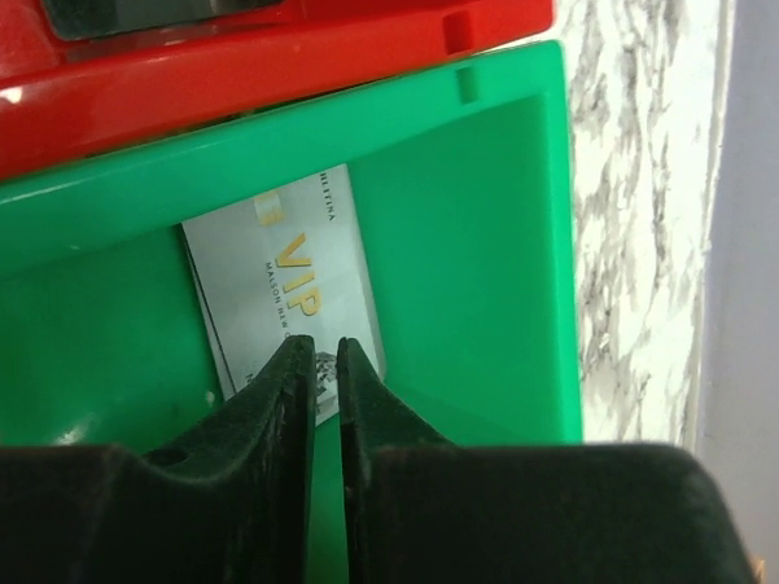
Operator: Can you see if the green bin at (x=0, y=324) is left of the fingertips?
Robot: Yes.
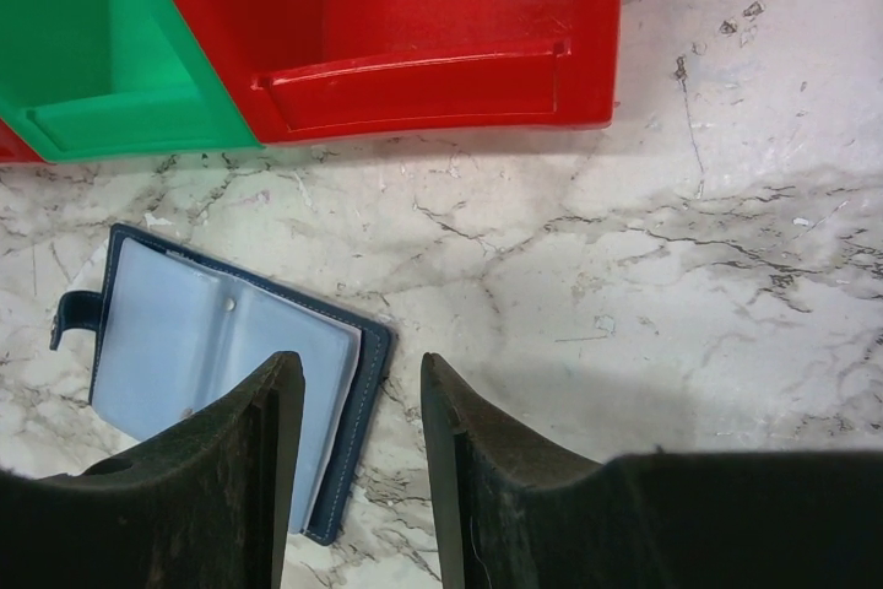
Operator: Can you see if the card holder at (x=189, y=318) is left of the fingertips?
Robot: Yes.
